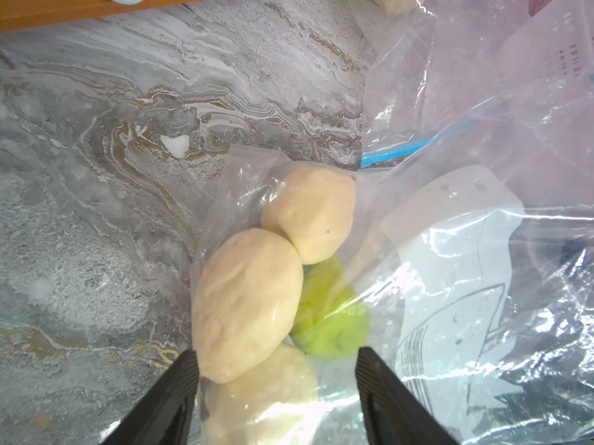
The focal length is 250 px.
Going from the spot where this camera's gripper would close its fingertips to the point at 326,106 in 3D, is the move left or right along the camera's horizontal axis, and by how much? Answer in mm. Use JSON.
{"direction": "right", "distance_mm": 37}

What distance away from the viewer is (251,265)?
0.150m

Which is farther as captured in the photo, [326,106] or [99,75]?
[326,106]

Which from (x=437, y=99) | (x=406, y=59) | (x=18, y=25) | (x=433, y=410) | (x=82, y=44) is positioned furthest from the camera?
(x=437, y=99)

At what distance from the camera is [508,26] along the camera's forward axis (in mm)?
501

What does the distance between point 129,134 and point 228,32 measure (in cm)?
12.5

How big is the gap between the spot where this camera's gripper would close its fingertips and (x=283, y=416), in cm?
7.1

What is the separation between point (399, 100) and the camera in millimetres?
331

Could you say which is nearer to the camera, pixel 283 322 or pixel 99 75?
pixel 283 322

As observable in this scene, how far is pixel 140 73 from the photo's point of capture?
0.592 feet

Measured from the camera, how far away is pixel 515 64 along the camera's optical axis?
450 mm

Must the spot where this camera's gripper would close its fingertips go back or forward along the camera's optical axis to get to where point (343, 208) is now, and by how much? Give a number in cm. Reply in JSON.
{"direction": "forward", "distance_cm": 8.4}

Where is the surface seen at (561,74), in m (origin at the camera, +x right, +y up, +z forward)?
(0.390, 0.205, 0.397)

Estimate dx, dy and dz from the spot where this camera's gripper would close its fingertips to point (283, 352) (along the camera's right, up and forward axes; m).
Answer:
(-0.002, -0.027, 0.062)

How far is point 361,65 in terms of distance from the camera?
0.300 m

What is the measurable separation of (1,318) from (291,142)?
0.787ft

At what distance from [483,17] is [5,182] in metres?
0.671

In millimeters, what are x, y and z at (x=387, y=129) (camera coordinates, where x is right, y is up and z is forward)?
(111, 107, 317)

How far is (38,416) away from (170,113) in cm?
20.7

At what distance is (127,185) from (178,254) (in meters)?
0.060

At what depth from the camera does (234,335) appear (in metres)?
0.137

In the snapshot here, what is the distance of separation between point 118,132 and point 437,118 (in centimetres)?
39.3

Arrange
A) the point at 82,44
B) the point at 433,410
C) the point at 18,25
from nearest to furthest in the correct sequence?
1. the point at 18,25
2. the point at 82,44
3. the point at 433,410

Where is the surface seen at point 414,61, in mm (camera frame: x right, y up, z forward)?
(158, 206, 351)

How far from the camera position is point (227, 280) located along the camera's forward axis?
5.78 inches

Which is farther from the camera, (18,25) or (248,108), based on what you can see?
(248,108)

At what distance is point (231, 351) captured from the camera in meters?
0.136
